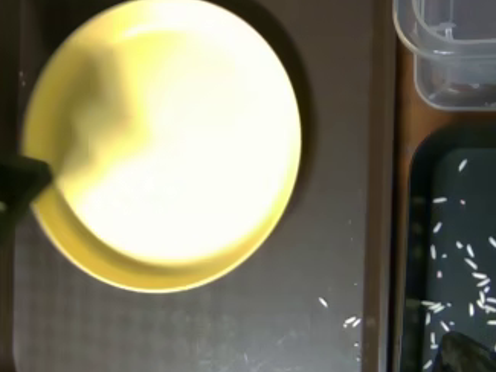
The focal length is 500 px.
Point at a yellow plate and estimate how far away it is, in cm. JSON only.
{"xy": [164, 128], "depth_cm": 34.0}
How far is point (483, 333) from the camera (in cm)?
25.5
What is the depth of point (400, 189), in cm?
27.2
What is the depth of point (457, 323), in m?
0.261
